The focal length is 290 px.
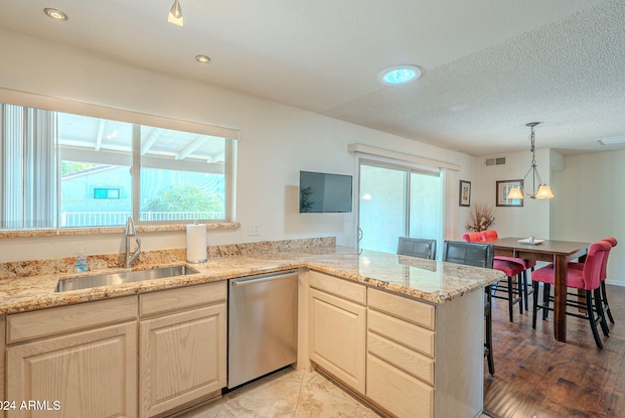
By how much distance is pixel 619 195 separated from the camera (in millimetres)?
4846

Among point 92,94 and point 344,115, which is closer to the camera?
point 92,94

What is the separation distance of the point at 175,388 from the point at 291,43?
2188 millimetres

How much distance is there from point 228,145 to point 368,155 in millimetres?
1766

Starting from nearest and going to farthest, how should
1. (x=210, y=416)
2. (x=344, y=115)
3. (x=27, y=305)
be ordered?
1. (x=27, y=305)
2. (x=210, y=416)
3. (x=344, y=115)

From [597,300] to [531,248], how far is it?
0.71 metres

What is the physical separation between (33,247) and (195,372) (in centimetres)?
124

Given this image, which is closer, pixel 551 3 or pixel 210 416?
pixel 551 3

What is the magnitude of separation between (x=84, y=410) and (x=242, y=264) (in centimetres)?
111

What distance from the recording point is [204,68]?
214cm

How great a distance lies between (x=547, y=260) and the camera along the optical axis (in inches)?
120

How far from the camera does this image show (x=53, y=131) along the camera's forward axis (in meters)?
1.84

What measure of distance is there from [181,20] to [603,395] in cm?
336

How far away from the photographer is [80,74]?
189 centimetres

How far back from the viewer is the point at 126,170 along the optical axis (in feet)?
6.99

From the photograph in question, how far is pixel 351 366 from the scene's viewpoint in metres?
1.94

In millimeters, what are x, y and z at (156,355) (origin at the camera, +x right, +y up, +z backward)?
(-893, -836, -1671)

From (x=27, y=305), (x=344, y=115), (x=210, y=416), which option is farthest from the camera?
(x=344, y=115)

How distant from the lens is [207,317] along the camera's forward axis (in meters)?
1.85

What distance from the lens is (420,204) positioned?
15.0 feet

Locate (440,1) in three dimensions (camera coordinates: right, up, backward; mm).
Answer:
(611, 992, -1416)

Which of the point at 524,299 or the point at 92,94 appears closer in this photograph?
the point at 92,94

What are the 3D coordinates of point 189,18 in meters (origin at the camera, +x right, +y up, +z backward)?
(-0.66, 1.02, -1.57)
